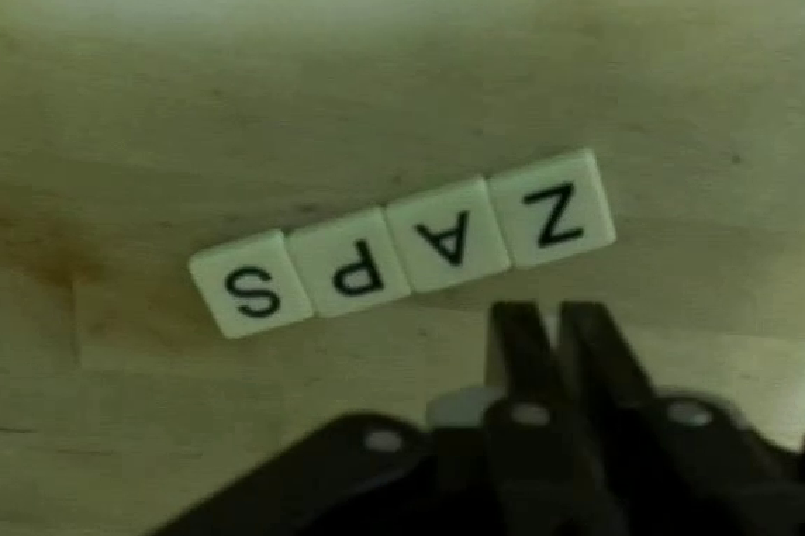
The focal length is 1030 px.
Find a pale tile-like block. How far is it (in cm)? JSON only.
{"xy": [244, 273], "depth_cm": 19.1}
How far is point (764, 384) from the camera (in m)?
0.206
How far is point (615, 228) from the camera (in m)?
0.187
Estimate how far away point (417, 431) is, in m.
0.122
